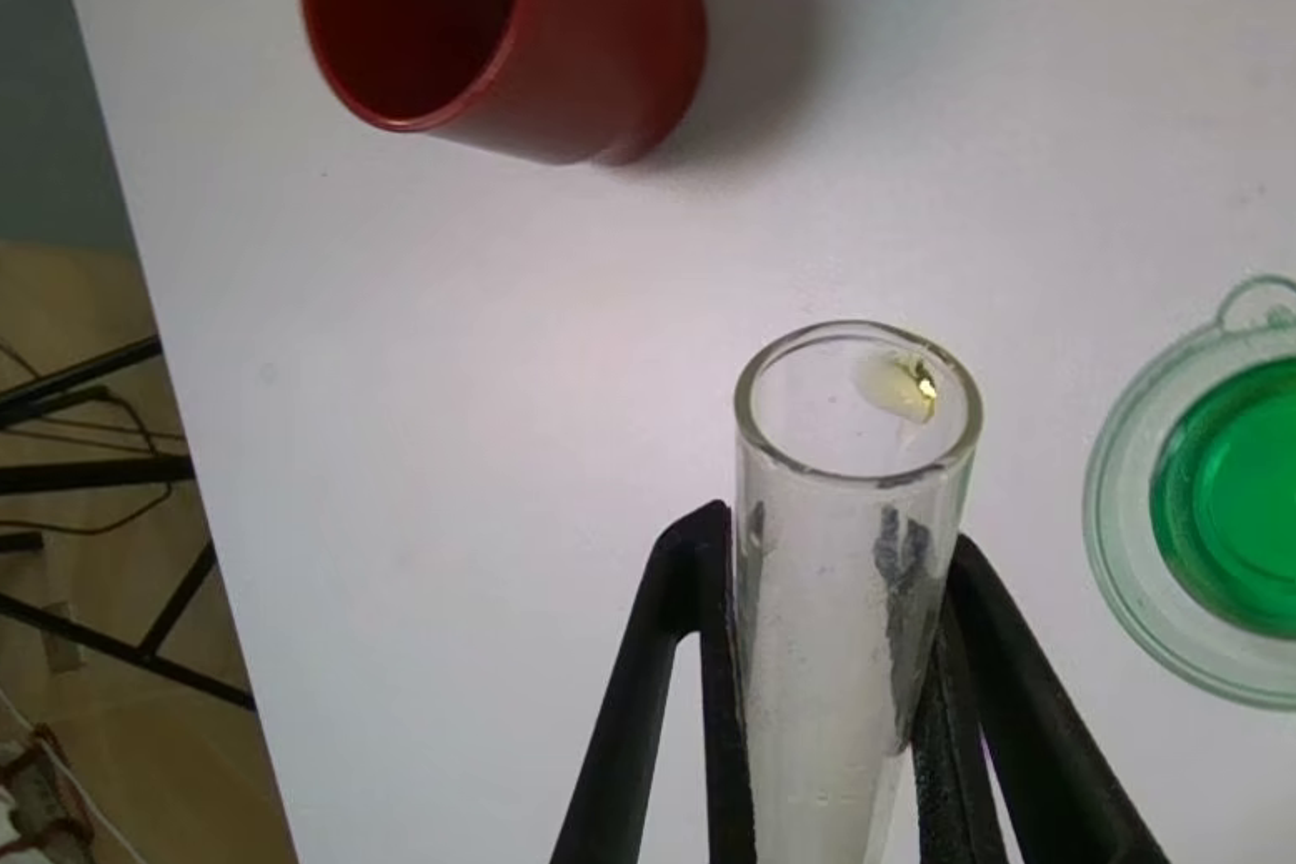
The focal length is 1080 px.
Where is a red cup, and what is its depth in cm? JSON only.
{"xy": [545, 75], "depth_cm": 27.3}
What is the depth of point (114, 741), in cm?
199.3
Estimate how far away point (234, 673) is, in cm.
175.9
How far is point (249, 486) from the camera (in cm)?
47.3
